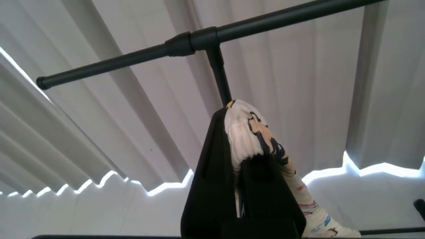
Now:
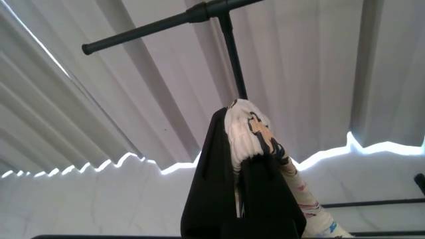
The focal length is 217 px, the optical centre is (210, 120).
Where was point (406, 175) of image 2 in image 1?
[404, 200]
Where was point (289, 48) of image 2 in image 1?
[284, 68]
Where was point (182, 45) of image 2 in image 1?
[168, 63]
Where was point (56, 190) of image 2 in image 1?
[29, 214]
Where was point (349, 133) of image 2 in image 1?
[345, 153]
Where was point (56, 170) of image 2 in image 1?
[30, 191]
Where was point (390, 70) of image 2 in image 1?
[388, 92]
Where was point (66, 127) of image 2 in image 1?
[41, 146]
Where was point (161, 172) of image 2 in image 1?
[147, 193]
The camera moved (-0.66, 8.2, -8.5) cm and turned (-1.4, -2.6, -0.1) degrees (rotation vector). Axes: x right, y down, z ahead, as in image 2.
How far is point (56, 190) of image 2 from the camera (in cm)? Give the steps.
Match in image 1: (29, 214)
Lens distortion: small
Corrected for the turn = (29, 214) rotated by (1.4, 2.6, 0.1) degrees = (47, 204)
Parallax in y = 204 - 190 = 14 px
Pixels from centre = 204 - 120 = 84 px
Depth = (focal length × move down - pixels from centre × move ahead) / parallax = (217 × 8.2 - 84 × (-8.5)) / 14 = (1779.4 - (-714)) / 14 = 2493.4 / 14 = 178.1 cm
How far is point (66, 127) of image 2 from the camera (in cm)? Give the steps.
Match in image 1: (41, 146)
Lens distortion: small
Corrected for the turn = (41, 146) rotated by (1.4, 2.6, 0.1) degrees = (57, 140)
Parallax in y = 140 - 127 = 13 px
Pixels from centre = 140 - 120 = 20 px
Depth = (focal length × move down - pixels from centre × move ahead) / parallax = (217 × 8.2 - 20 × (-8.5)) / 13 = (1779.4 - (-170)) / 13 = 1949.4 / 13 = 150.0 cm
